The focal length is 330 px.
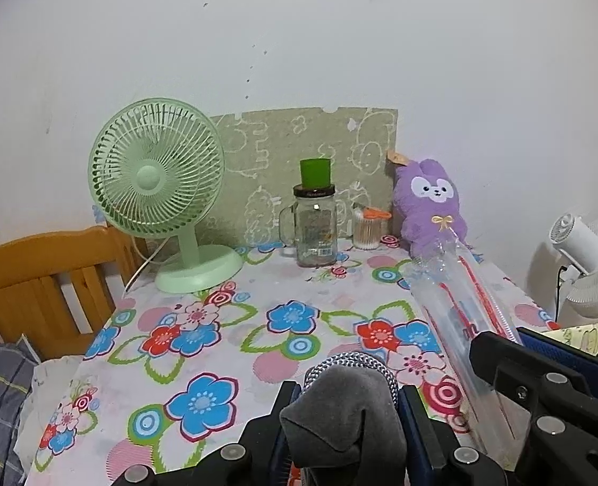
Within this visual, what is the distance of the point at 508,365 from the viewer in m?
0.088

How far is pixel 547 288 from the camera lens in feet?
2.608

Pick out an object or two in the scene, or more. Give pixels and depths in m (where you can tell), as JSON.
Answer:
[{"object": "glass jar", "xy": [317, 228]}, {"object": "bench", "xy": [237, 361], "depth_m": 0.367}, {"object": "green fan", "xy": [157, 185], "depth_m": 0.428}, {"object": "purple plush rabbit", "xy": [428, 207], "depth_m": 0.578}, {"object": "bundled dark grey sock", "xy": [343, 435], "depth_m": 0.073}]

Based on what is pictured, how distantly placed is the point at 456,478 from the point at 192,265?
1.892ft

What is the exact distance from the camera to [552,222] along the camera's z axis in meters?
0.718

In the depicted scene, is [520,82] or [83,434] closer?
[83,434]

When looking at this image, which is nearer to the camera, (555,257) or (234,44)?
(234,44)

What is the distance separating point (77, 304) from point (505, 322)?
0.914 m

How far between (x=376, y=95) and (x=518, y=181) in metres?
0.412

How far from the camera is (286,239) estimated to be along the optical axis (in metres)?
0.709

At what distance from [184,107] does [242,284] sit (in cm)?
30.2

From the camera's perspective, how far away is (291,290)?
1.690ft

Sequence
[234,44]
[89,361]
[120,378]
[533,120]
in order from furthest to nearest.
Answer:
[533,120] > [234,44] > [89,361] > [120,378]

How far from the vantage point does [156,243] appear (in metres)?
0.700

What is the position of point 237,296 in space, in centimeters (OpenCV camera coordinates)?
(-9.8, 8.3, 50.9)

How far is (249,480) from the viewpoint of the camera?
2.53 inches

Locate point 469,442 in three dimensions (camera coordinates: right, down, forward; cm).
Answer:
(15.1, 17.5, 22.4)

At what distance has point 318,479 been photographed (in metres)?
0.077
